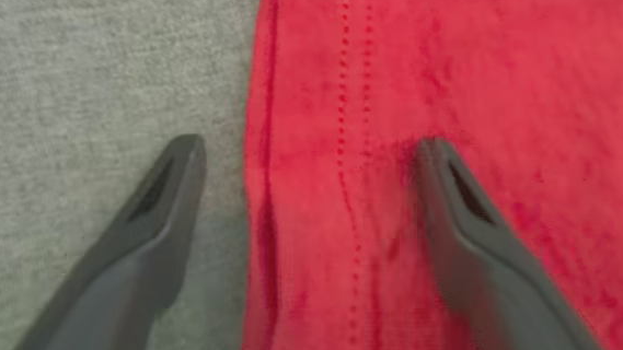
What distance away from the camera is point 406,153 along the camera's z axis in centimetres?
10.1

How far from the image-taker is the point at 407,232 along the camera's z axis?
0.318ft

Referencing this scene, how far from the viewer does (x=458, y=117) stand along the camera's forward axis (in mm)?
106

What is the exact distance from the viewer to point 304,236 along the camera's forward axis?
91 millimetres

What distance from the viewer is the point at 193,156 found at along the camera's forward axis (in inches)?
3.51

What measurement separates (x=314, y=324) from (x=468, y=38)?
6.5 cm

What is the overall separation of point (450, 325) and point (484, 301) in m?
0.02

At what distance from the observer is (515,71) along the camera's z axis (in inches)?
4.37

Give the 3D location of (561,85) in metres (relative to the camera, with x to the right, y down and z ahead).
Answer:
(0.053, -0.019, 0.113)

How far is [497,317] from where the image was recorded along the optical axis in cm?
7.4

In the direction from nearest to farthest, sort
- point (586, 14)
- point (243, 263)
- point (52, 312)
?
point (52, 312), point (243, 263), point (586, 14)

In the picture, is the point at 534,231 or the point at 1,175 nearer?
the point at 1,175

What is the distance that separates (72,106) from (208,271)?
36 millimetres

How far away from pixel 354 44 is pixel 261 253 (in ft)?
0.14

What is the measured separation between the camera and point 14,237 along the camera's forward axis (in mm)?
82

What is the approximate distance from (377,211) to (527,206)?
1.22 inches

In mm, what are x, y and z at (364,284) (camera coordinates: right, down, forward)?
(9, 18, 92)

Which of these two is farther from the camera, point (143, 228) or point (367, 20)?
point (367, 20)

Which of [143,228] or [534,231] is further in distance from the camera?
[534,231]

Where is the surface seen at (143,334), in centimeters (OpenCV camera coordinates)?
(-2.4, 2.2, 7.7)

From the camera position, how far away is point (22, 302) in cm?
8.1

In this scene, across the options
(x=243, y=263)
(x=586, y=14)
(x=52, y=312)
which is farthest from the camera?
(x=586, y=14)

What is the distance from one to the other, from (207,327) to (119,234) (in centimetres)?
2.2
